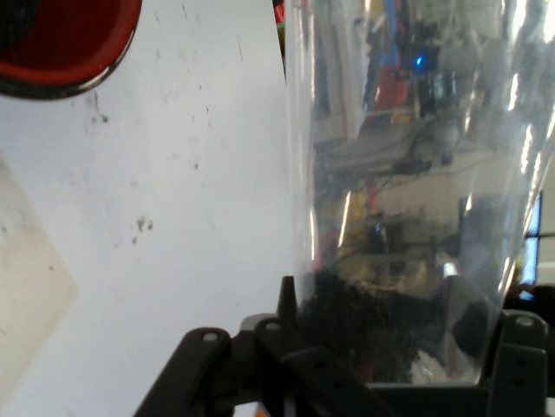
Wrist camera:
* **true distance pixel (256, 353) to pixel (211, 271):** 27.1 cm.
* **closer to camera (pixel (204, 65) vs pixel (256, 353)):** Pixel (256, 353).
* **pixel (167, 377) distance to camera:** 11.1 cm.
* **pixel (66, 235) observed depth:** 24.1 cm.
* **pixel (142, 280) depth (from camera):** 30.2 cm.
